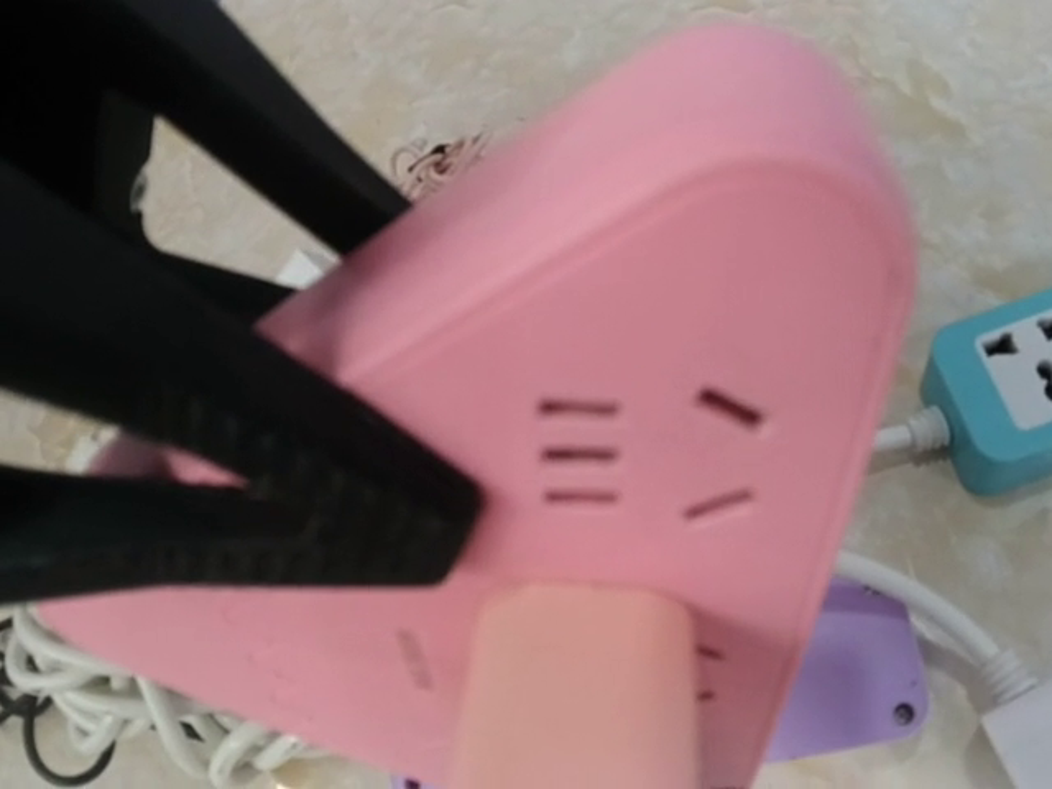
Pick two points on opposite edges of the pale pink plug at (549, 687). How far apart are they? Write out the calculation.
True size ≈ 2.6 cm
Opposite edges: (462, 687), (694, 687)
Size in the image = 694 - 462 = 232 px
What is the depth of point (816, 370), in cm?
7.2
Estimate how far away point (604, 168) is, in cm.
6.8
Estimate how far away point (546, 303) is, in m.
0.07
